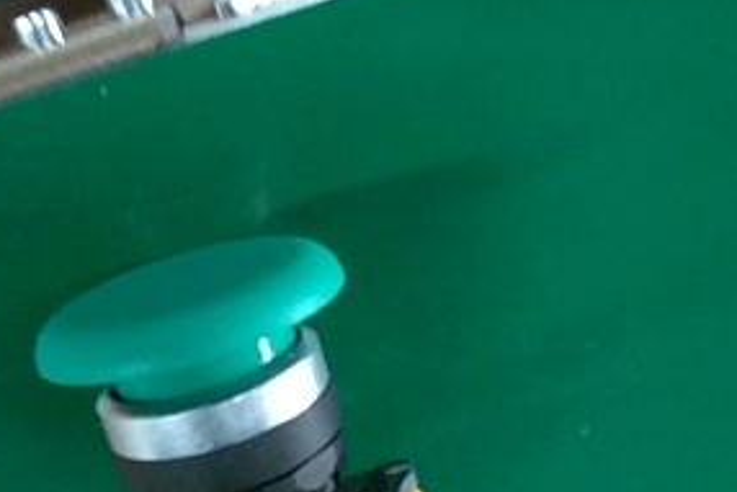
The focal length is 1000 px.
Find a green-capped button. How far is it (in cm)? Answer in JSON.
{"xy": [191, 323], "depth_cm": 11.5}
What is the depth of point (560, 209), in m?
0.168
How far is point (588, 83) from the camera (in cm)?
16.2
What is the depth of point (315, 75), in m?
0.154
